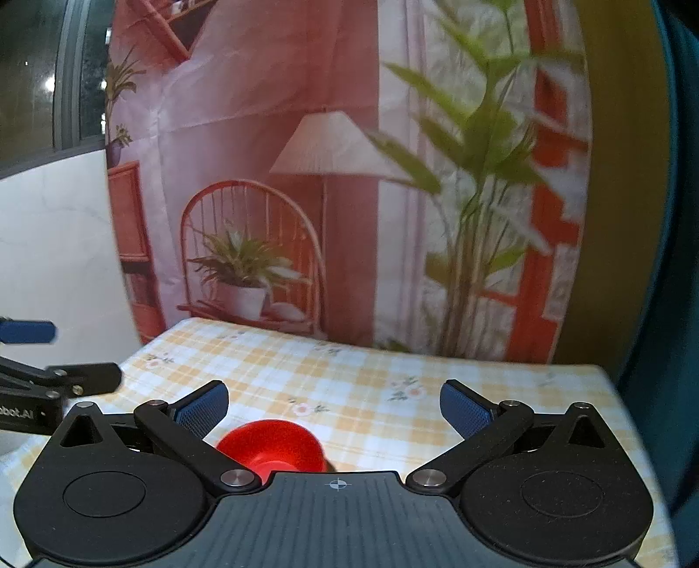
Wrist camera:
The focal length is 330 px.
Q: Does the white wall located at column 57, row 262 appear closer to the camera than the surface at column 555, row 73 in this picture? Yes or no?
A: no
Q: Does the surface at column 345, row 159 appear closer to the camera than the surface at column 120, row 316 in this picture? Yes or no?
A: yes
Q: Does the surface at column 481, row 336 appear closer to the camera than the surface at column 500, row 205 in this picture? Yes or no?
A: no
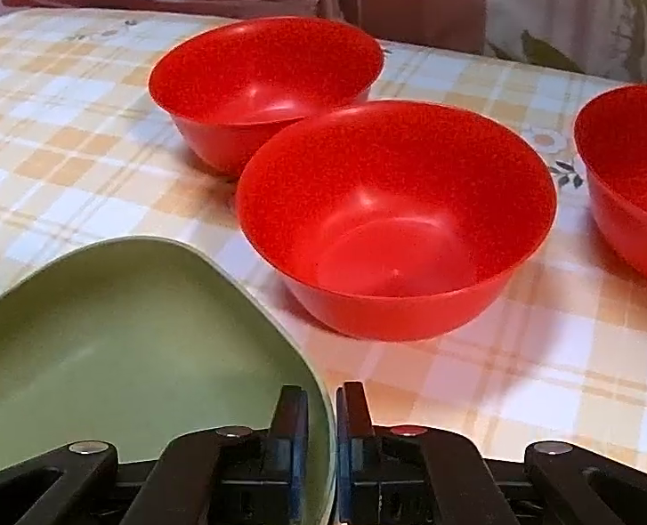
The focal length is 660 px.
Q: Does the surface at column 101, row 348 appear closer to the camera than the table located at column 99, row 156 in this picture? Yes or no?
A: yes
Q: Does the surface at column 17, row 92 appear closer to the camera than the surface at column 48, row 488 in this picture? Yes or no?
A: no
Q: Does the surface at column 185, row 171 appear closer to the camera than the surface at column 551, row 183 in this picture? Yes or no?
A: no
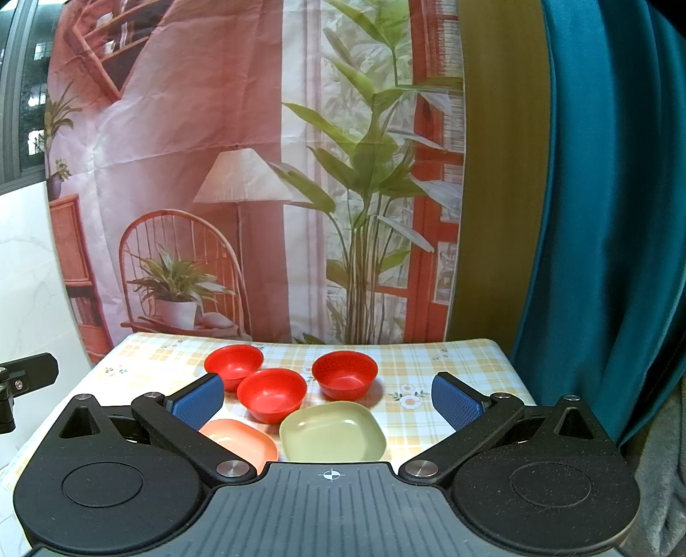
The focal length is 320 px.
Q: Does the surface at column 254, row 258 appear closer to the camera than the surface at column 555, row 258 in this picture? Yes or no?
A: no
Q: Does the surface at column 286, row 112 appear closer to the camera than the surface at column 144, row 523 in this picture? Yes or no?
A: no
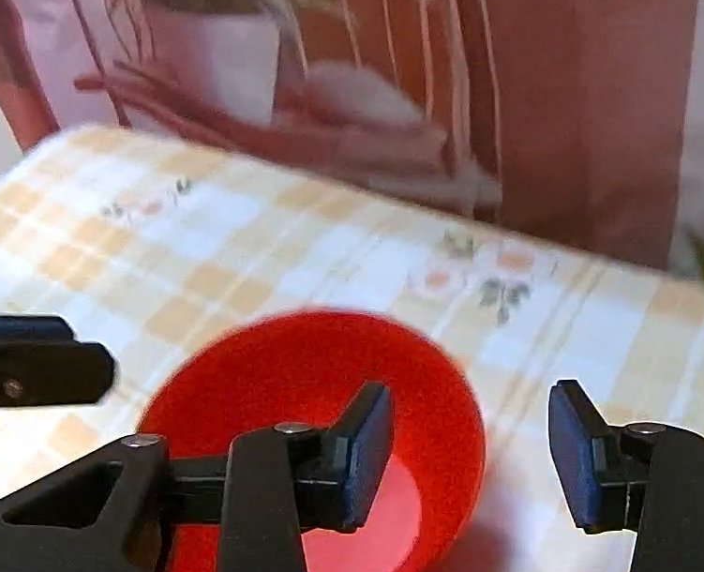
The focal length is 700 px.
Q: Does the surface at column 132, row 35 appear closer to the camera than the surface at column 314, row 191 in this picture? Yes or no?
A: no
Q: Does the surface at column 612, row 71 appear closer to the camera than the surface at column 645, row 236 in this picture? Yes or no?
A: yes
